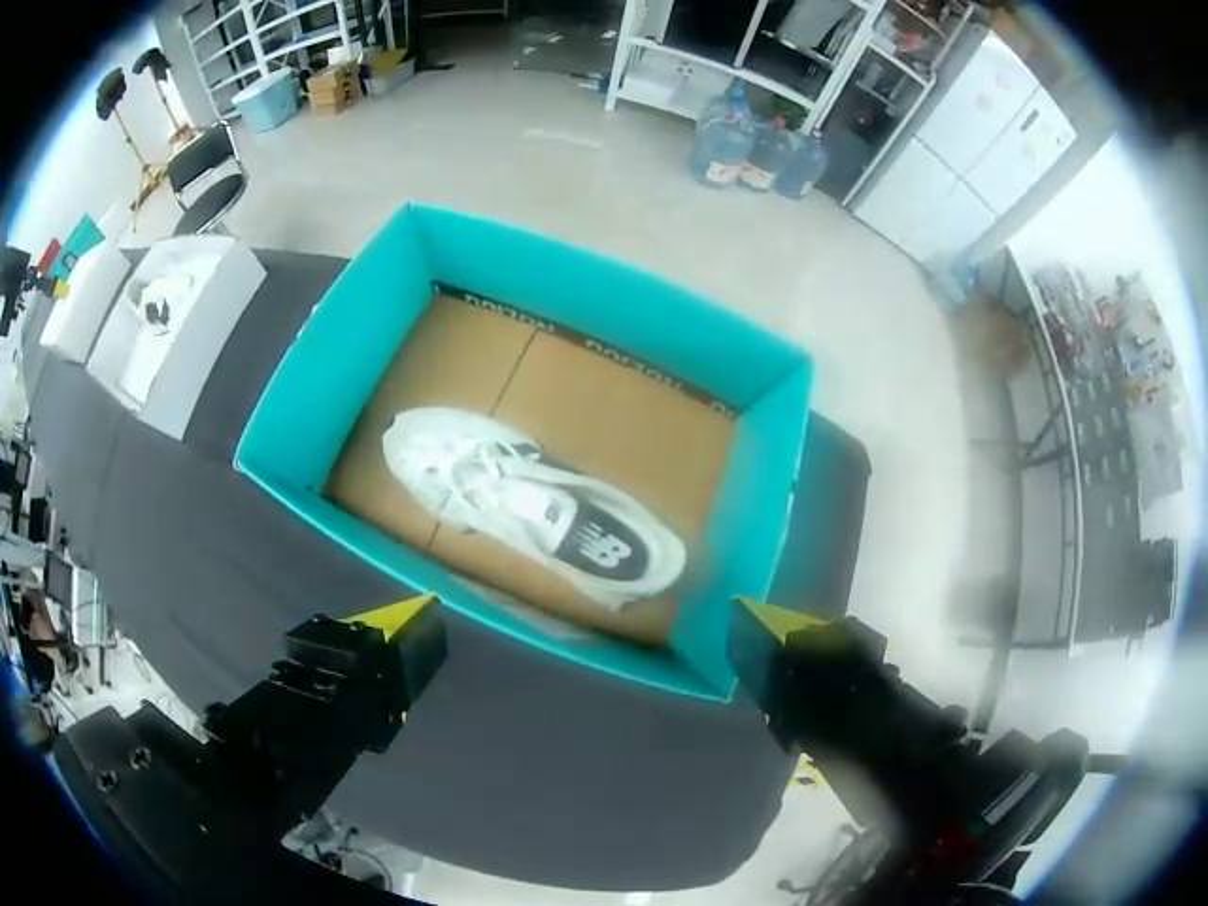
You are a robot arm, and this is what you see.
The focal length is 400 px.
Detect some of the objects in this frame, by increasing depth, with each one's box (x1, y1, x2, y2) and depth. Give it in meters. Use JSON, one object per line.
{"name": "light blue bin", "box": [236, 206, 812, 700], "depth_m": 0.289}
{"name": "white sneaker", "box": [383, 408, 687, 610], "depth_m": 0.309}
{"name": "small cardboard box", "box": [234, 206, 812, 700], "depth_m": 0.436}
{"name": "plastic water jug", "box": [689, 85, 755, 189], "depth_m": 1.340}
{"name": "plastic water jug", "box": [740, 117, 795, 193], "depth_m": 1.431}
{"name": "plastic water jug", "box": [774, 132, 829, 200], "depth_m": 1.441}

